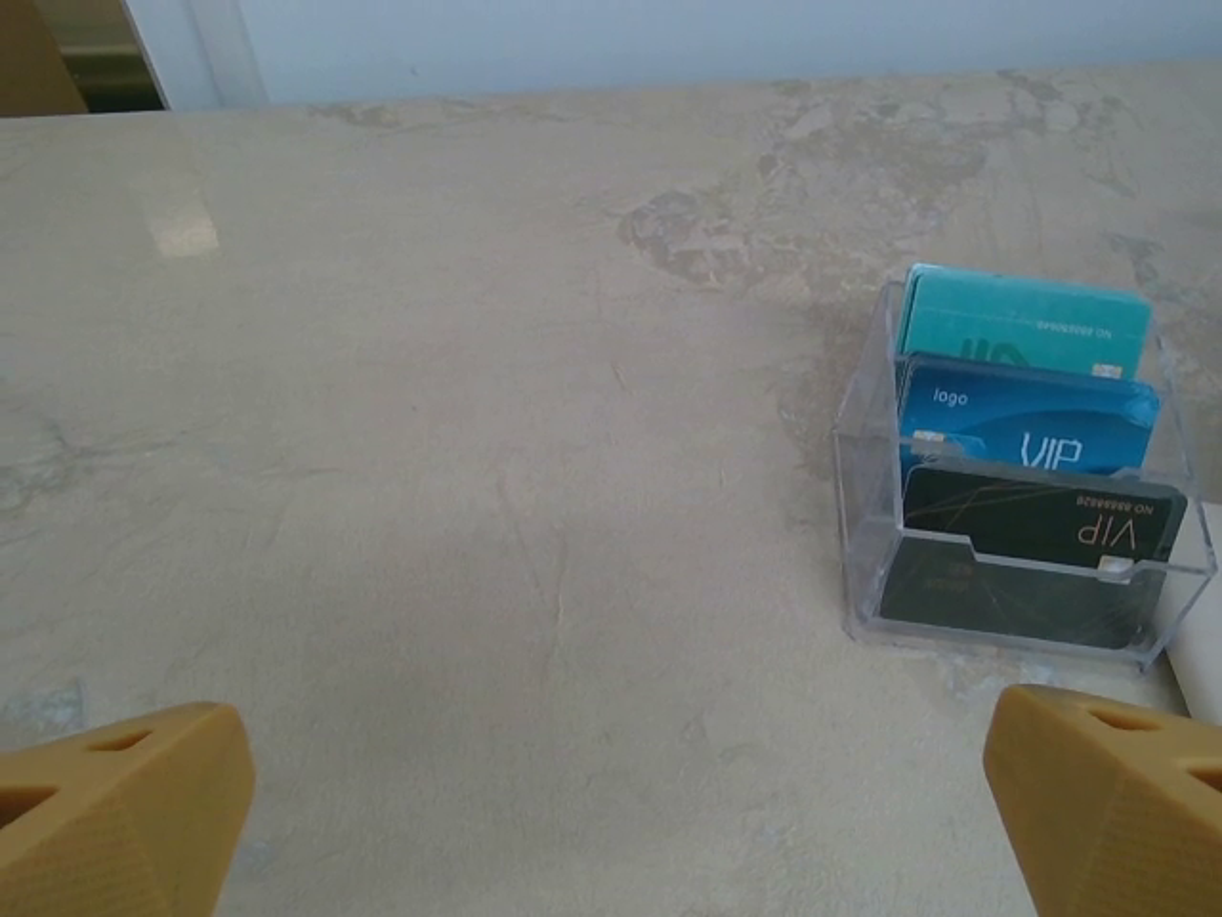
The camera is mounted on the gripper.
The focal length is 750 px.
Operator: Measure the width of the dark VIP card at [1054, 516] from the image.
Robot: 29 millimeters
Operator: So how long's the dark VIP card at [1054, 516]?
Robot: 92 millimeters
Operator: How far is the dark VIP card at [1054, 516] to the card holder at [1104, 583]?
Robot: 25 millimeters
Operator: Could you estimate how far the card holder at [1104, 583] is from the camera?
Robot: 237 millimeters
